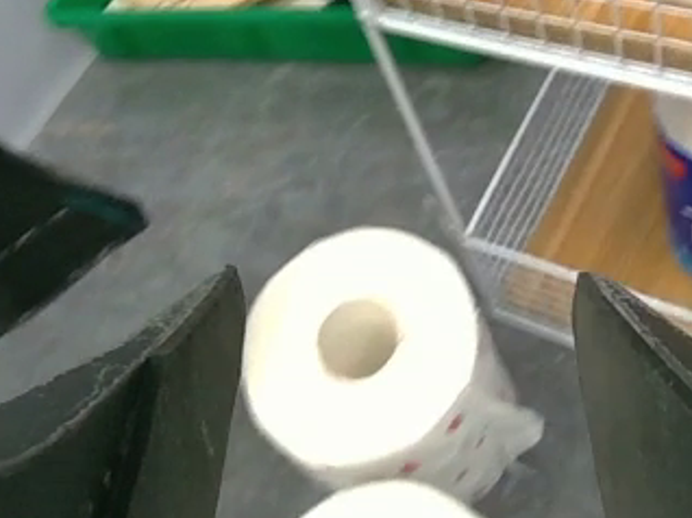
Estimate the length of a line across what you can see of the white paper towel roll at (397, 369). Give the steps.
Physical span ≈ 10.1 cm
Edges: (270, 439), (482, 323)
Span in pixels = √((482 - 270)² + (439 - 323)²) = 242 px
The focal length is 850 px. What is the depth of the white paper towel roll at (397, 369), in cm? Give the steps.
Depth = focal length · physical span / span in pixels = 850 · 10.1 / 242 = 35.5 cm
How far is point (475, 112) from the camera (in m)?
0.58
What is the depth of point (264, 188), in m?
0.59
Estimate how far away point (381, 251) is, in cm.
39.4
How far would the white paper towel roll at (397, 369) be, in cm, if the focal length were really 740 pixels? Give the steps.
Depth = focal length · physical span / span in pixels = 740 · 10.1 / 242 = 30.9 cm
